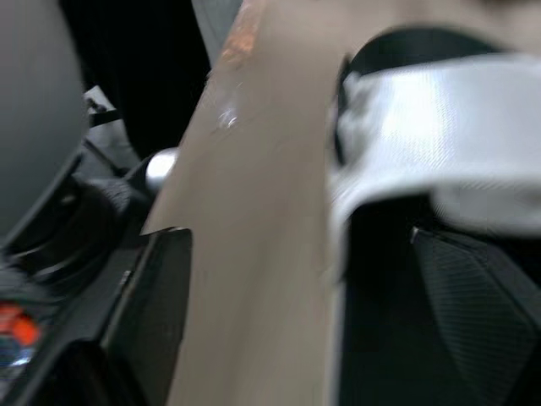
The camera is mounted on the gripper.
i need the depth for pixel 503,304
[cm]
~6.4 cm
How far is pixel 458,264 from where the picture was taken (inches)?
~3.1 in
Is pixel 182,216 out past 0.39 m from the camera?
no
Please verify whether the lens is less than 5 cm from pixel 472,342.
no
